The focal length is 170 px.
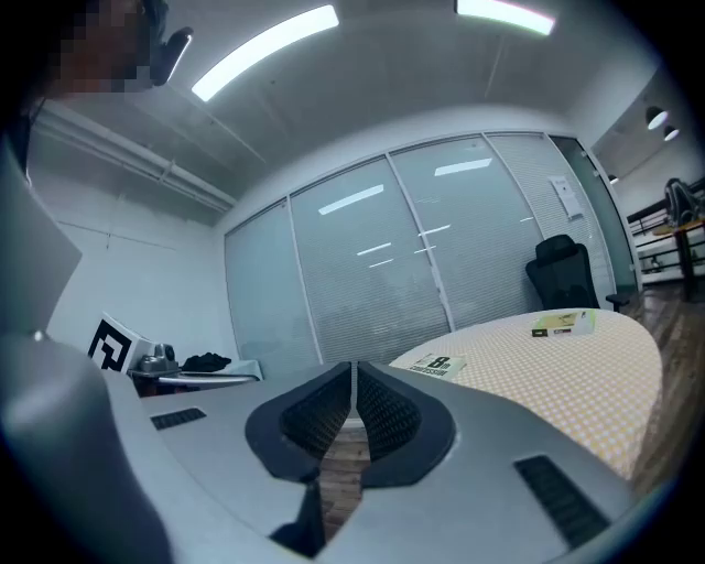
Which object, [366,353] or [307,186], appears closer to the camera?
[366,353]

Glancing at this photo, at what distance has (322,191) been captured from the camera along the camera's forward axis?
150.9 centimetres

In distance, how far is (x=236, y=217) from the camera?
5.827 ft

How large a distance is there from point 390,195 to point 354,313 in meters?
1.047

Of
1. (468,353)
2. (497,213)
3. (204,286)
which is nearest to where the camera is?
(468,353)

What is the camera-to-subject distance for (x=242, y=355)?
5.180ft

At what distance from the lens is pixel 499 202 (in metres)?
1.078

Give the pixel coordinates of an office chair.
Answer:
[562,271]

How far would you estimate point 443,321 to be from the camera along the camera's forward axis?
3.747 ft

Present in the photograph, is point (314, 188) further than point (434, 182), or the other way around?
point (314, 188)

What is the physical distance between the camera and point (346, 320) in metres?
1.326

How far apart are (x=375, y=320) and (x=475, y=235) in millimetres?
1046

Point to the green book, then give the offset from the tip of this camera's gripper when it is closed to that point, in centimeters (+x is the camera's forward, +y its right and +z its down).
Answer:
[431,365], offset (43.2, 28.7, 25.7)

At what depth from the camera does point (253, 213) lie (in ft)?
5.463

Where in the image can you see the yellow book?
(562, 323)

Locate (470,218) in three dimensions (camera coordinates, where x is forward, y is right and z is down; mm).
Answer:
(1143, 941, -498)

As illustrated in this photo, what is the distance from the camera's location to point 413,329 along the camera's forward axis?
1.190 m

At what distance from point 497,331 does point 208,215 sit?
3.122m

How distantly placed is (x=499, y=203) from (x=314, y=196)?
1.698m

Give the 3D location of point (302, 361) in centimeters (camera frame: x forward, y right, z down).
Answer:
(138.5, -46.9, 73.8)
